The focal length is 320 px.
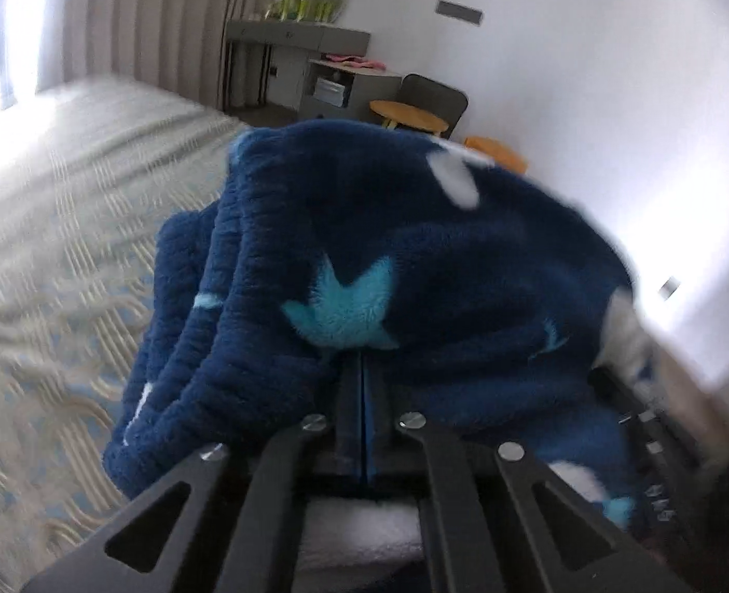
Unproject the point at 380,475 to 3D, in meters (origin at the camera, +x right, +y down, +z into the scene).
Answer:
(0.004, 0.043, 0.069)

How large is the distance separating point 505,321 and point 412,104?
1827 millimetres

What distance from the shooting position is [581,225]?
163 millimetres

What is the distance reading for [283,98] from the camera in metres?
1.984

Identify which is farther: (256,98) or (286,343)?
(256,98)

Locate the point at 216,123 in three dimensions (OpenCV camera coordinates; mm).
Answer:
(-251, -291, 440)

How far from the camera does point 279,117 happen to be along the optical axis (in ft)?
6.560

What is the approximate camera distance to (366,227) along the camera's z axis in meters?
0.129

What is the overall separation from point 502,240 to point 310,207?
0.091 metres

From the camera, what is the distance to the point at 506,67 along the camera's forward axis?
46.35 inches

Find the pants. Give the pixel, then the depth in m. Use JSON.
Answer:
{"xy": [370, 264], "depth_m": 0.124}

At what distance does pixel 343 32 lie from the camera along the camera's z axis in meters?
1.361

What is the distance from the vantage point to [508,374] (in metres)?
0.129

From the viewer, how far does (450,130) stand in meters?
1.518

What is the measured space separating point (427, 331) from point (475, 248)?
43 mm

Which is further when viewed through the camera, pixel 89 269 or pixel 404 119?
pixel 404 119

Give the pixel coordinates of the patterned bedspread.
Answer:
(49, 274)

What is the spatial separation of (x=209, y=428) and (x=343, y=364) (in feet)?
0.173

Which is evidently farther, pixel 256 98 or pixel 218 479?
pixel 256 98
